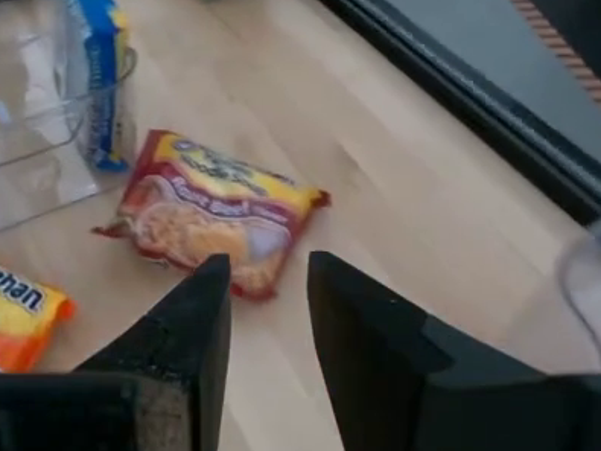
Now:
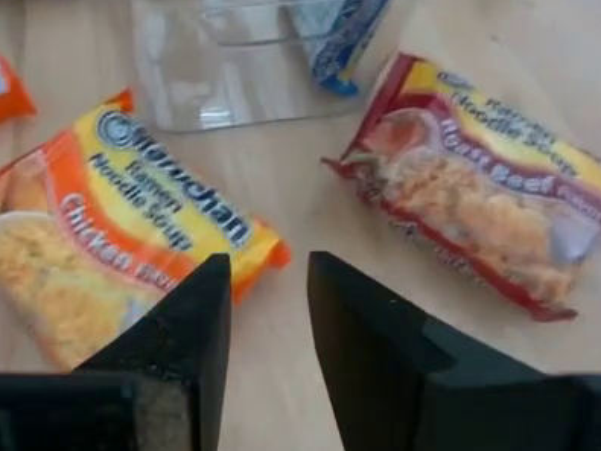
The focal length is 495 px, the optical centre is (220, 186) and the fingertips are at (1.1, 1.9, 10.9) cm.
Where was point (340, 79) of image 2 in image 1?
[111, 160]
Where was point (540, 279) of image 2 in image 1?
[244, 276]
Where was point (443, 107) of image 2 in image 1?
[173, 169]
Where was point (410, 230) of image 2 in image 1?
[165, 265]
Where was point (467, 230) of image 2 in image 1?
[195, 255]
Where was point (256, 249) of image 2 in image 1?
[47, 310]
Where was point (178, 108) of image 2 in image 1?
out of view
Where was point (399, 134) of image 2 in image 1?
[143, 197]
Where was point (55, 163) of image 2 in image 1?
out of view
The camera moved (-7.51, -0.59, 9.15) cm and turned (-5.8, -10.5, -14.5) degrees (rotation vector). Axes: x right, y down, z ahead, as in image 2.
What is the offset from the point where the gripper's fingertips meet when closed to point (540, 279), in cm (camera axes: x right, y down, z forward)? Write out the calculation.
Same point in image 1: (244, 276)
Lens distortion: small
Without the rotation = (244, 276) rotated by (5.8, 10.5, 14.5) degrees = (317, 241)
Shift in x = 317 - 540 = -223 px
Pixels from centre = 317 - 220 = 97 px
Depth = (focal length · move right - pixels from centre · move ahead) / shift = (495 · (-7.51) - 97 · 9.15) / (-223) = (-3717.45 - 887.55) / (-223) = -4605 / (-223) = 20.7 cm
Right of the camera ≈ 13.6 cm
Down from the camera ≈ 3.9 cm
From the fingertips = (right, down, depth) - fingertips = (13.6, 3.9, 20.7) - (1.1, 1.9, 10.9) = (12.5, 2.0, 9.8) cm
Is that point where the fingertips would close? no
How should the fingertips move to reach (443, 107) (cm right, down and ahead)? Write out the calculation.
Same point in image 1: (173, 169)
Lens distortion: small
Without the rotation = (173, 169) rotated by (5.8, 10.5, 14.5) degrees = (275, 119)
Shift in x = 275 - 443 = -168 px
Pixels from centre = 275 - 220 = 55 px
Depth = (focal length · move right - pixels from centre · move ahead) / shift = (495 · (-7.51) - 55 · 9.15) / (-168) = (-3717.45 - 503.25) / (-168) = -4220.7 / (-168) = 25.1 cm
Right of the camera = (x - centre x) · depth / focal length = (443 - 220) · 25.1 / 495 = 11.3 cm
Down from the camera = (y - centre y) · depth / focal length = (107 - 186) · 25.1 / 495 = -4.0 cm
From the fingertips = (right, down, depth) - fingertips = (11.3, -4.0, 25.1) - (1.1, 1.9, 10.9) = (10.2, -5.9, 14.2) cm
Is that point where the fingertips would close? no
